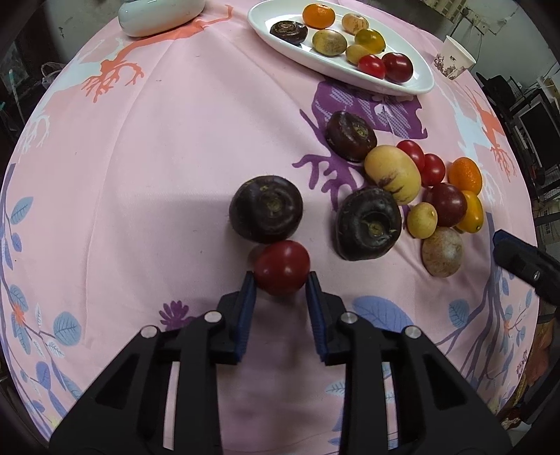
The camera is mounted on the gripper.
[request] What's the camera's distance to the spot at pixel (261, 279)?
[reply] About 0.112m from the camera.
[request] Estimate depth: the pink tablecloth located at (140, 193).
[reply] Roughly 0.125m from the viewpoint.
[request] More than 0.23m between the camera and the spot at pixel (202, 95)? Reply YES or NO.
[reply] NO
